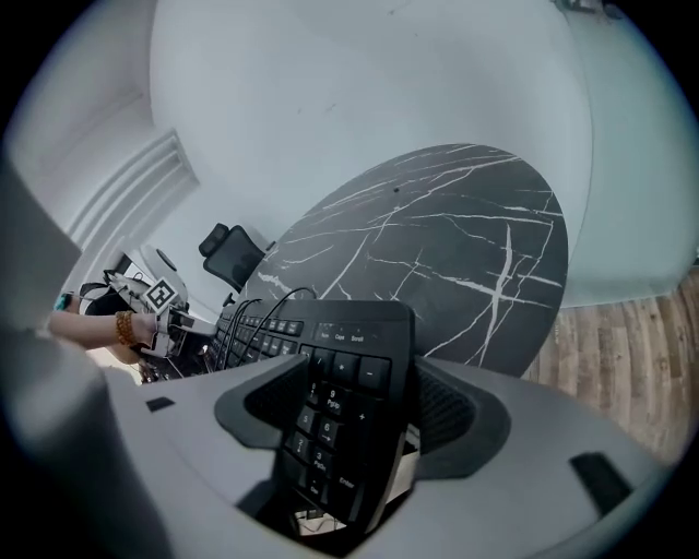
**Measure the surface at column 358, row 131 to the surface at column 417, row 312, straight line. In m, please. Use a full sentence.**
From the surface at column 358, row 131 to the surface at column 417, row 312 it is 0.677 m.

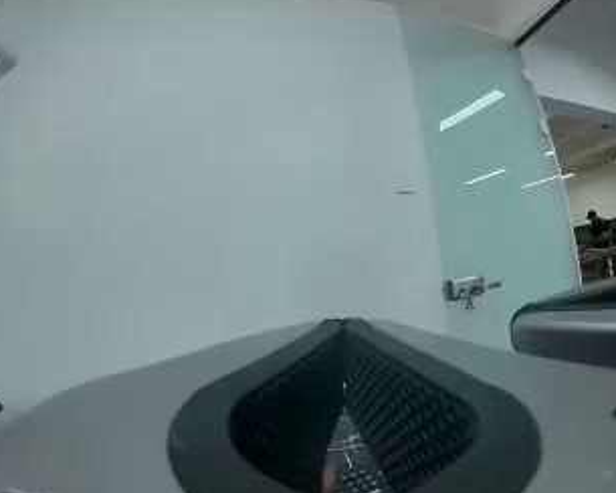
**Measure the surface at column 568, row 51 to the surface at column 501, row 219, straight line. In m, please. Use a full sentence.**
From the surface at column 568, row 51 to the surface at column 501, row 219 it is 2.069 m.

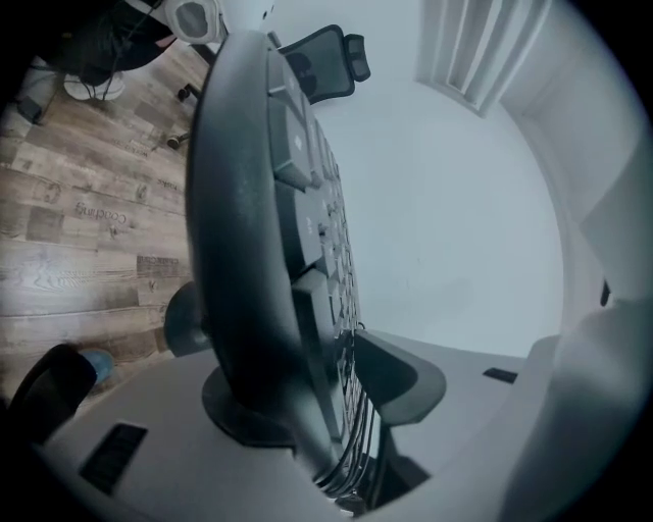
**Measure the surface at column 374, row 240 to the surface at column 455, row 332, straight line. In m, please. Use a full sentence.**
From the surface at column 374, row 240 to the surface at column 455, row 332 it is 0.758 m.

